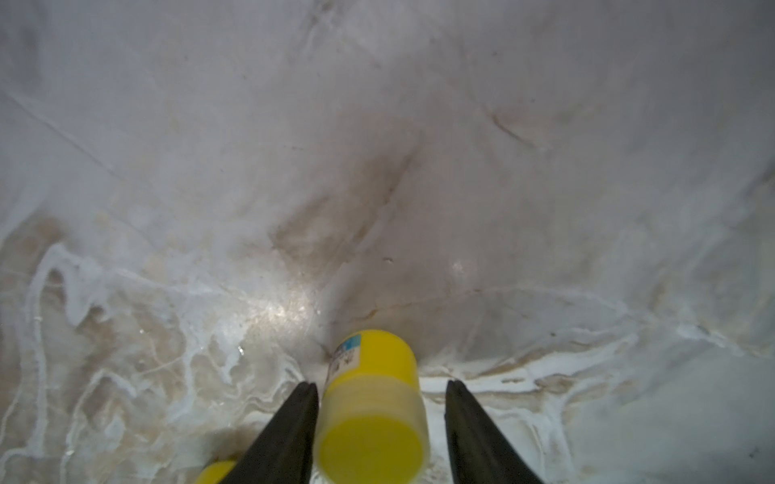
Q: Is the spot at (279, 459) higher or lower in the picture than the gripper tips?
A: Lower.
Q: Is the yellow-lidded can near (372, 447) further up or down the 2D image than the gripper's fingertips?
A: Down.
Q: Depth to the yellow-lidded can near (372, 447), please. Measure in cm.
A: About 7.9cm.
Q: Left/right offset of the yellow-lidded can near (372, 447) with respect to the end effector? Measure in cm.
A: 0.3cm left.
